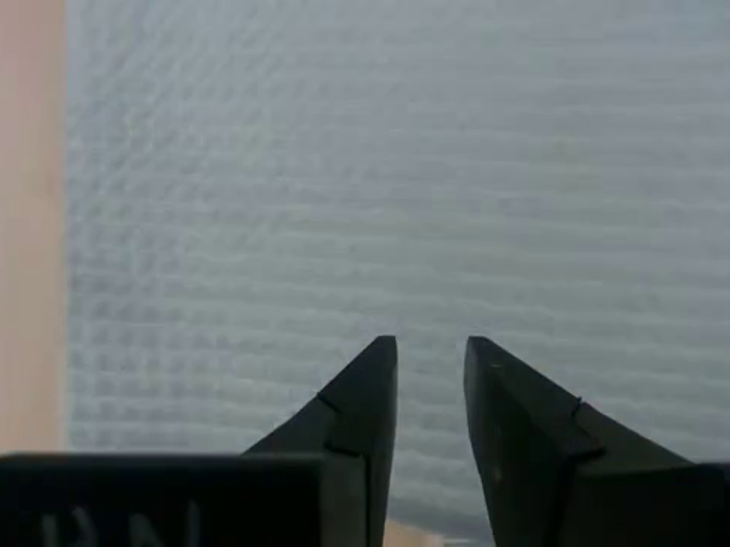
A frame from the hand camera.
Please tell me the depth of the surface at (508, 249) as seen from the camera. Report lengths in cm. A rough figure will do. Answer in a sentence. The surface at (508, 249) sits 13 cm from the camera.
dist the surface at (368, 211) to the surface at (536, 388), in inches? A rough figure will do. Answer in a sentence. The surface at (536, 388) lies at a distance from the surface at (368, 211) of about 3 in.
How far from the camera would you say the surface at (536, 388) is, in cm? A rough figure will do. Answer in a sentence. The distance between the lens and the surface at (536, 388) is 8 cm.
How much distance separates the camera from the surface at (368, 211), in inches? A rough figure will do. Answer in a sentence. In this image, the depth of the surface at (368, 211) is roughly 5 in.
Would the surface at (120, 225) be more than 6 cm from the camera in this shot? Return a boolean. True
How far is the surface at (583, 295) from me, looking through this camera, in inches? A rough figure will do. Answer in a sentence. The surface at (583, 295) lies at roughly 5 in from the camera.
